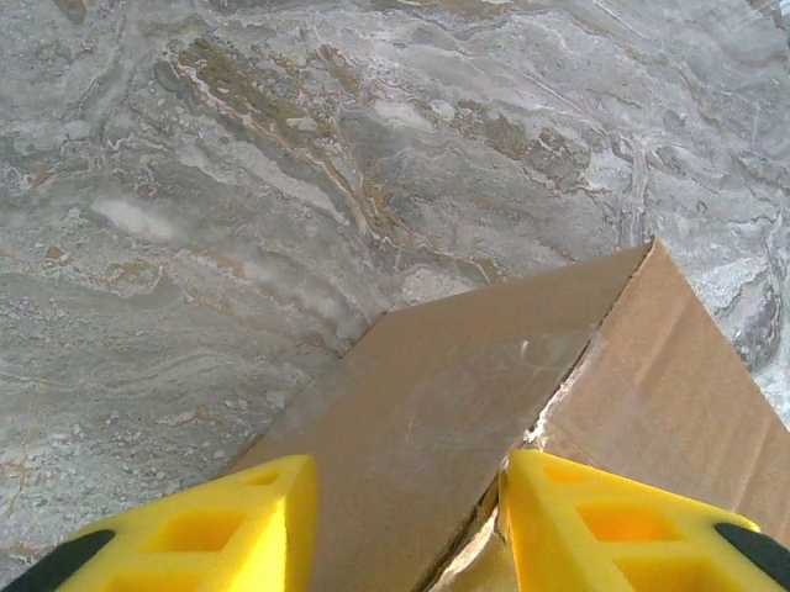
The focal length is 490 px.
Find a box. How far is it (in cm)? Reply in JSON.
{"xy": [596, 363], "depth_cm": 10.4}
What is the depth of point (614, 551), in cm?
5.7
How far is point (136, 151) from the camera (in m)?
0.217
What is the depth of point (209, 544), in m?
0.071
